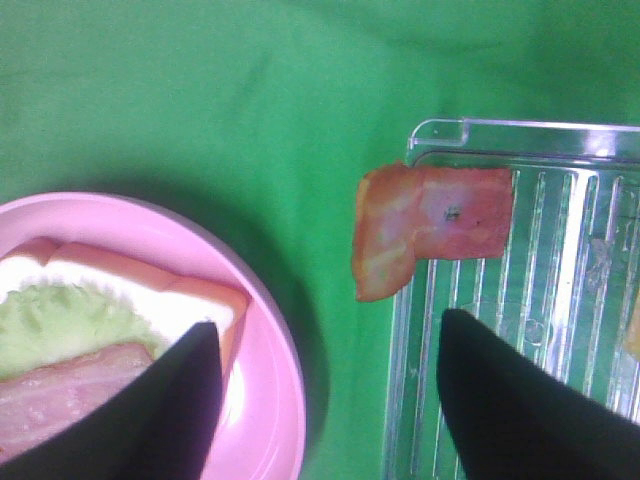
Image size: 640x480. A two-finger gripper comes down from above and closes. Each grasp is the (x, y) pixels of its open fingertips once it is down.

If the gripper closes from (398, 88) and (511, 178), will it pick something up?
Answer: No

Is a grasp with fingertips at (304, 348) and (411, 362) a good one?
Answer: No

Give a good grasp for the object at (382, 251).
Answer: [[328, 218], [442, 229]]

